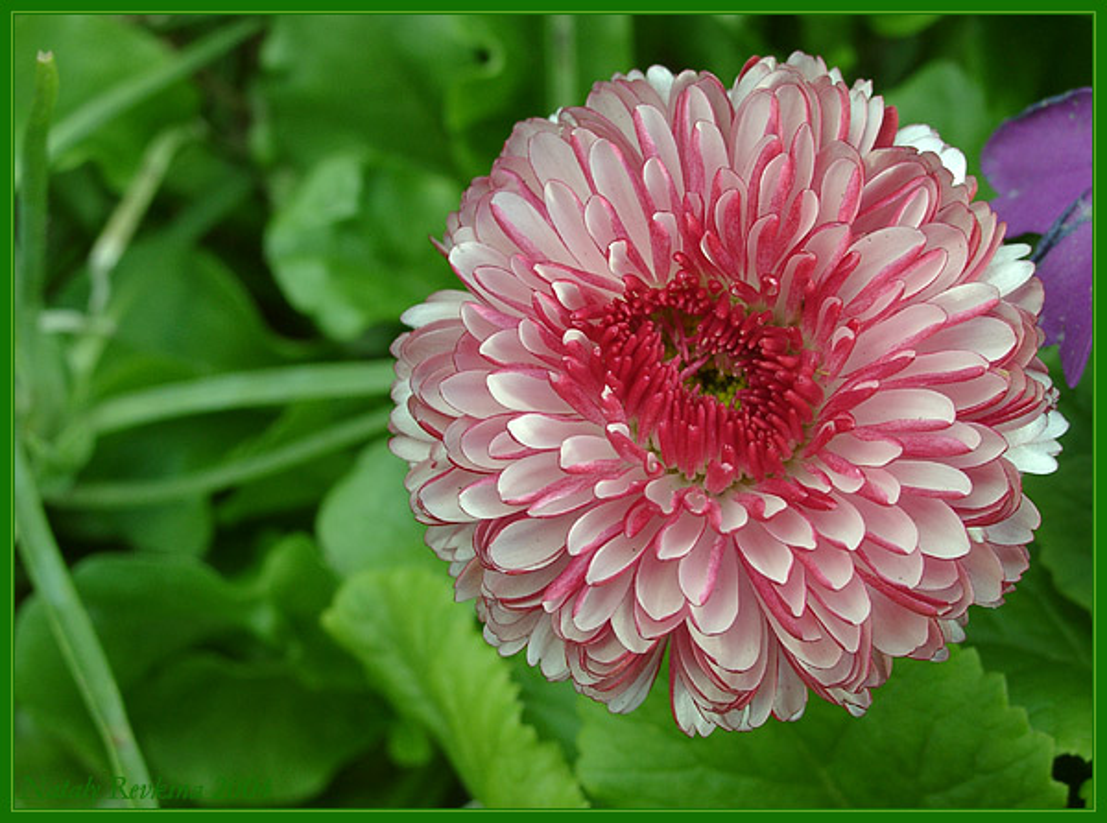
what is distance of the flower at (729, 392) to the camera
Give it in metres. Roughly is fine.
About 0.12 m

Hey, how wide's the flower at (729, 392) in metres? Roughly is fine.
About 0.05 m

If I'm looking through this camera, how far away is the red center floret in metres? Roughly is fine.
About 0.12 m

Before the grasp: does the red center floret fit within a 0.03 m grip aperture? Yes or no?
Yes

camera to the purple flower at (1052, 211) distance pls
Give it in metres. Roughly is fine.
About 0.13 m

